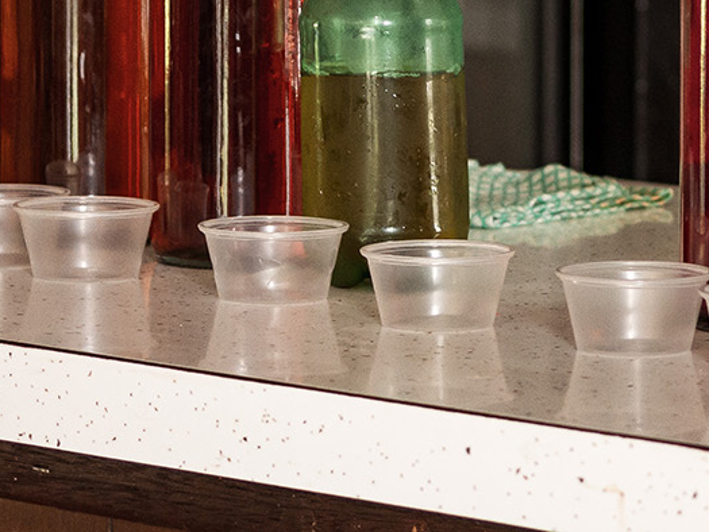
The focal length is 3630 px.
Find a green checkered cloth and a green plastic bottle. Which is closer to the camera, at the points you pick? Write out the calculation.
Green checkered cloth: at (548, 195), depth ≈ 183.5 cm
Green plastic bottle: at (381, 77), depth ≈ 154.4 cm
Compare the depths: 154.4 < 183.5
Closer to the camera: green plastic bottle
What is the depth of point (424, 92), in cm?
155.4
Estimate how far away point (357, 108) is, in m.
1.544
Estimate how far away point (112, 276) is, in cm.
156.9
